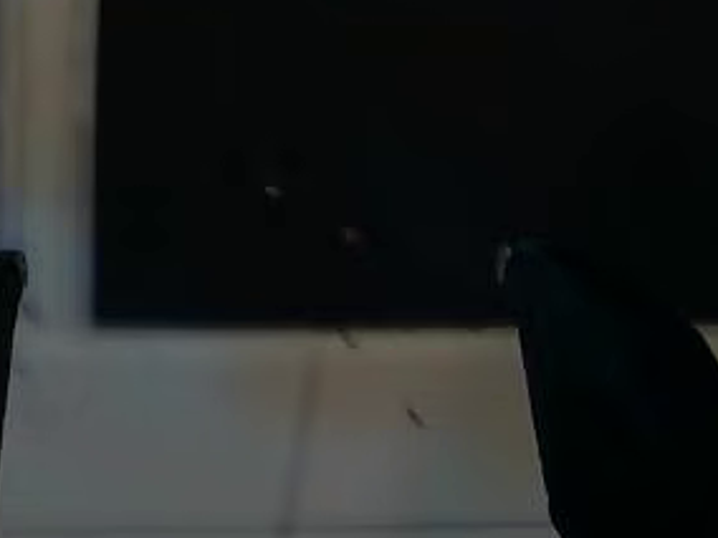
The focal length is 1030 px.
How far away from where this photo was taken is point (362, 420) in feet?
2.831

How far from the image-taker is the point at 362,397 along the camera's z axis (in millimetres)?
849

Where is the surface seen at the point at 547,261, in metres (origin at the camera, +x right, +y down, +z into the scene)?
(0.018, -0.001, 0.108)

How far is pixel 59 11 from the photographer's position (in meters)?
0.622

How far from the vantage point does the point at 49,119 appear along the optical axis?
659 millimetres

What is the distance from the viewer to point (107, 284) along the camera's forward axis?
0.734 m

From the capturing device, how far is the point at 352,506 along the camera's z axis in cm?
89.6

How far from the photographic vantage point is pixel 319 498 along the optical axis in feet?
2.910

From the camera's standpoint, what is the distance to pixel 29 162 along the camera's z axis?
0.670 meters

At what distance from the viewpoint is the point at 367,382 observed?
0.841 meters
